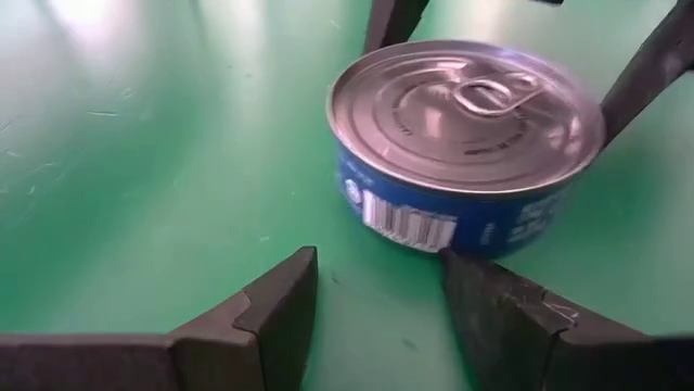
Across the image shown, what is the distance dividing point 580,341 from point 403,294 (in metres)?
0.053

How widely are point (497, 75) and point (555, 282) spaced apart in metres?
0.067

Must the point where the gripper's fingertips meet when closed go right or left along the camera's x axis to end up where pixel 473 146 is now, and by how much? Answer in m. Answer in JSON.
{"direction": "right", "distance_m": 0.023}

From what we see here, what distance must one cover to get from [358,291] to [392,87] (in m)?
0.066

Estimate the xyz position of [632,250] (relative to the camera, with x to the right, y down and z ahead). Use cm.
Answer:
(8.5, 1.5, 10.5)

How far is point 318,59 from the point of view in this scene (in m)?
0.190

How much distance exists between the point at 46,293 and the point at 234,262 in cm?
5.8

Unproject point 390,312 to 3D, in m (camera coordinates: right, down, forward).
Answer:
(0.012, 0.032, 0.099)

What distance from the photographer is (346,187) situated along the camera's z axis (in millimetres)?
110

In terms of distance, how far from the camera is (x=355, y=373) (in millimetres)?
89

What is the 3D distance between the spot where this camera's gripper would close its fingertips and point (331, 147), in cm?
5.5

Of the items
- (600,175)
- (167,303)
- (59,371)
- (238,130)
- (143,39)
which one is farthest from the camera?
(143,39)

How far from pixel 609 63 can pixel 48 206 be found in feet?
0.843

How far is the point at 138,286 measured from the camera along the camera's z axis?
0.353ft

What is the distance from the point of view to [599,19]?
0.673 ft

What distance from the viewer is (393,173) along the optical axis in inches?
3.57

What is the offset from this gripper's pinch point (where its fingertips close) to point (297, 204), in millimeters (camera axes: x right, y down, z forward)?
(-29, -17, 16)

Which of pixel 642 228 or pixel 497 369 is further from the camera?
pixel 642 228

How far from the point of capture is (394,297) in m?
0.102

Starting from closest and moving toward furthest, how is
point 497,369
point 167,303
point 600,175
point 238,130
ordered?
point 497,369 → point 167,303 → point 600,175 → point 238,130

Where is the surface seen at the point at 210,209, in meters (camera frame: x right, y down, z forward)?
(-0.050, 0.004, 0.126)

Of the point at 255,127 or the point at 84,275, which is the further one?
the point at 255,127

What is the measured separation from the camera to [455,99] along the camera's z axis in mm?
108

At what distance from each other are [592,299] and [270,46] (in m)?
0.194

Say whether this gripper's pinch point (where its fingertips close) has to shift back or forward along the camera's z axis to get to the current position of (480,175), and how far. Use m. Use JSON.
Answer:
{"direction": "back", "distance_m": 0.021}

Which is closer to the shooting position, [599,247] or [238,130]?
[599,247]

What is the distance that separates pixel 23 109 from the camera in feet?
0.572
